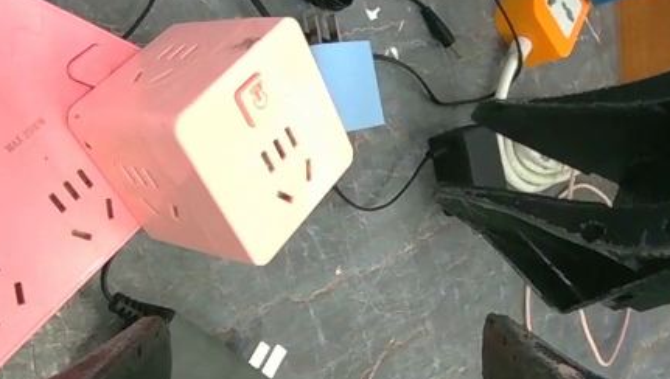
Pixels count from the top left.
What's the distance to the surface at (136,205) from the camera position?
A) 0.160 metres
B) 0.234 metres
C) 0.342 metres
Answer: B
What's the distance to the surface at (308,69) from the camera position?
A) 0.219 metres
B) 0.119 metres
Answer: A
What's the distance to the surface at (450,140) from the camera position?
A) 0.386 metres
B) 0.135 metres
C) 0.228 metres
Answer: A
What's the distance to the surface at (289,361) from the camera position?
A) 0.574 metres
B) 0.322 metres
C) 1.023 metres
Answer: B
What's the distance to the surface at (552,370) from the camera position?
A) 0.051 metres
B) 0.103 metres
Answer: B
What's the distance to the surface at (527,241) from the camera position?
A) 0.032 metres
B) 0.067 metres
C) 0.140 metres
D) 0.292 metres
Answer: D
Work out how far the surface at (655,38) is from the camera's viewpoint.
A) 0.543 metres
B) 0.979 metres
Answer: A
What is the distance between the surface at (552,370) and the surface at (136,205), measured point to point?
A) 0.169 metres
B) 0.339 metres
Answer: A
